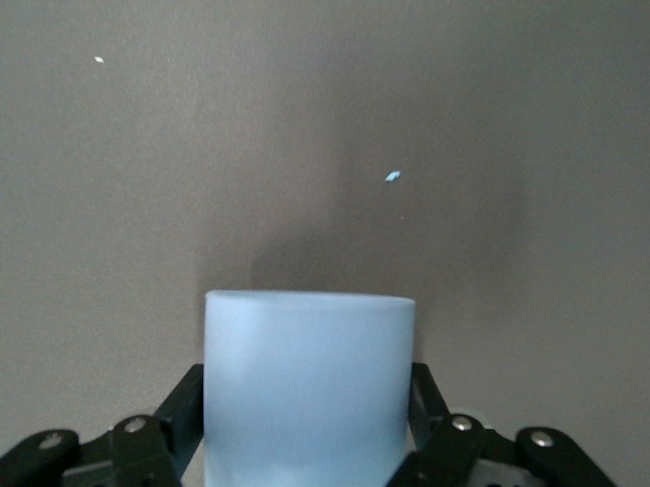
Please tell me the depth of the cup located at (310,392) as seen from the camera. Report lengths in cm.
11.0 cm

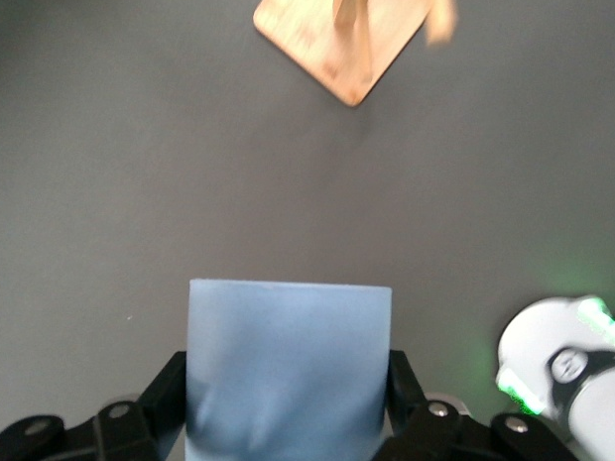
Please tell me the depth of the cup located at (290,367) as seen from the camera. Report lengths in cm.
11.2 cm

